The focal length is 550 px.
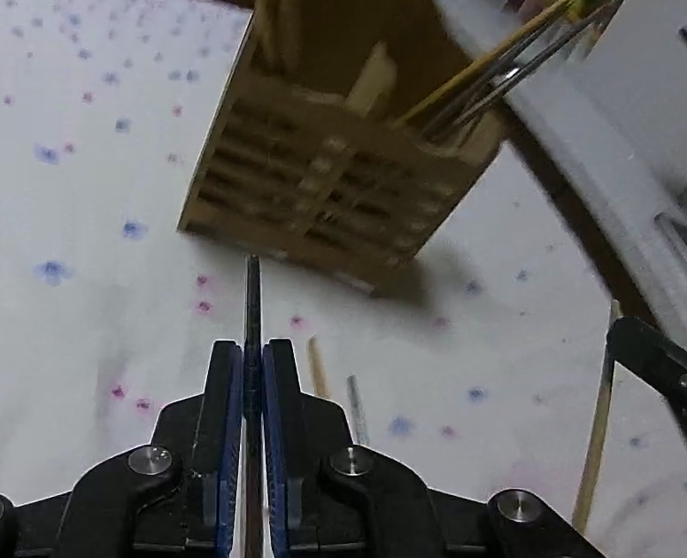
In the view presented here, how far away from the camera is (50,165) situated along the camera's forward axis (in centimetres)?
28.9

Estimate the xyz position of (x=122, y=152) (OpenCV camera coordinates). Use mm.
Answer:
(-142, -81, 327)

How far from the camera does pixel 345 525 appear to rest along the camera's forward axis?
0.073 meters

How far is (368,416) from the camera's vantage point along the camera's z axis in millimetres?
295

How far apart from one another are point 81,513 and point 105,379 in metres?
0.184

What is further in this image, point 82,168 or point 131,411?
point 82,168

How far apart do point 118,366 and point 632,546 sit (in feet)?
1.206

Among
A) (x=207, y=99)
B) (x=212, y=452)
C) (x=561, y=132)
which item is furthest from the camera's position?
(x=561, y=132)

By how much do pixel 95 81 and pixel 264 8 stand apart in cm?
20.6

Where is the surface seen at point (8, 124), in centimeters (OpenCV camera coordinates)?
(-21.2, -9.6, 29.0)

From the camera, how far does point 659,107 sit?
0.810m

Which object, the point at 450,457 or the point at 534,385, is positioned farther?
the point at 534,385

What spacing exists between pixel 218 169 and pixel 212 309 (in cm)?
7.6

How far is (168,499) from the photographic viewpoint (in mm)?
73

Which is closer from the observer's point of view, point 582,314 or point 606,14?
point 582,314

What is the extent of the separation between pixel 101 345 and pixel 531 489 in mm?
269

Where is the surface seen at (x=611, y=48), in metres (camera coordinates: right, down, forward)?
(0.533, -0.414, 0.891)

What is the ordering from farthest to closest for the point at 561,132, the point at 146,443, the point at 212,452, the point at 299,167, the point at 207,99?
the point at 561,132, the point at 207,99, the point at 299,167, the point at 146,443, the point at 212,452

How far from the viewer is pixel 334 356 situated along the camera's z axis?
1.017 ft

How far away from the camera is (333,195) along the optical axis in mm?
302

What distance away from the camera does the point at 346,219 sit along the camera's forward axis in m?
0.314

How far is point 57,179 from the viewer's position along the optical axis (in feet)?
0.938

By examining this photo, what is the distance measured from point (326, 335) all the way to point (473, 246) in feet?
0.634
